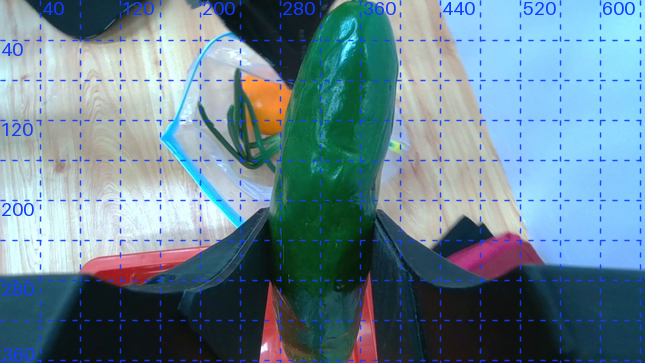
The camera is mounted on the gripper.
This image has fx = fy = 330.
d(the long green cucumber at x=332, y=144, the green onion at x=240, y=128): 0.347 meters.
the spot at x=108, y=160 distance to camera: 0.411 meters.
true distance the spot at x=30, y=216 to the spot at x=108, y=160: 0.106 meters.
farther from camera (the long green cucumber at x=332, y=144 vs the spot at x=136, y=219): The spot at x=136, y=219.
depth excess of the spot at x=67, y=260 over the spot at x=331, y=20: 0.284 meters.
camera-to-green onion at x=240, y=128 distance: 0.428 meters.
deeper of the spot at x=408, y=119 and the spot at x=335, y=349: The spot at x=408, y=119.
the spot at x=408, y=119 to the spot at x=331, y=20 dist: 0.410 meters.
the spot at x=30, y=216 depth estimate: 0.385 meters.
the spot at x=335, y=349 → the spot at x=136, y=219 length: 0.349 meters.
